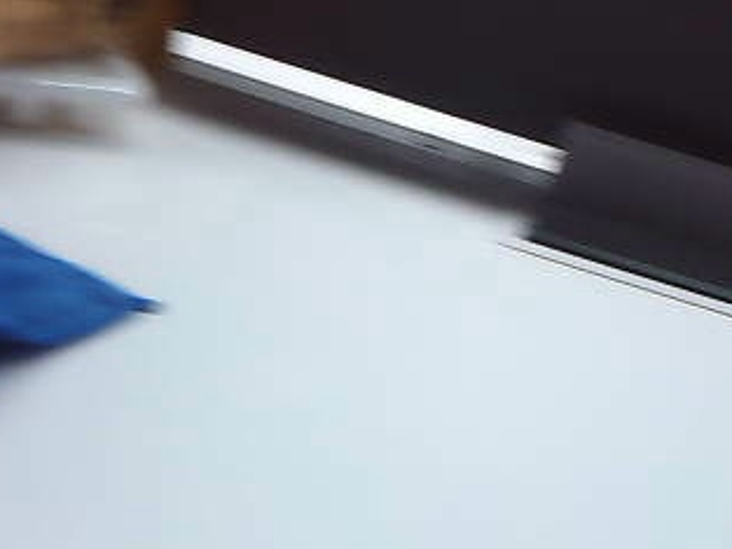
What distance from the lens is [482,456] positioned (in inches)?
16.69

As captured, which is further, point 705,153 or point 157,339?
point 705,153

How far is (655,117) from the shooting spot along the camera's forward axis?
72.1 cm

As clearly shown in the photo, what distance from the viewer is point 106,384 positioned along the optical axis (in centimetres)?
42.3

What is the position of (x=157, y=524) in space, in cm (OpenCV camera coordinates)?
(-6.8, 8.3, 35.3)

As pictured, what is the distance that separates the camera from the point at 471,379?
47.9cm

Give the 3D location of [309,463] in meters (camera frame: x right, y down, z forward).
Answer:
(-0.021, 0.071, 0.400)

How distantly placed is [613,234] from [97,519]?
1.393 ft

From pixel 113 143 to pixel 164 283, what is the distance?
0.17 metres

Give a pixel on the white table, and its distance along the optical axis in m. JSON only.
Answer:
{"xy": [412, 512], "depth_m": 0.383}

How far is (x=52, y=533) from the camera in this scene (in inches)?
13.44

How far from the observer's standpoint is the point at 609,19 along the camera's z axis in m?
0.71

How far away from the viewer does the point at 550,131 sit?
748 mm

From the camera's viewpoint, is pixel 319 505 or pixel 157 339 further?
pixel 157 339

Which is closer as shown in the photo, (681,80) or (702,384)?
(702,384)

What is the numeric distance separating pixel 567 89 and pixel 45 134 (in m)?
0.34

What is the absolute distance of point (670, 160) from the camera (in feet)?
2.25

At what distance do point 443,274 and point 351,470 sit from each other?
0.652 feet
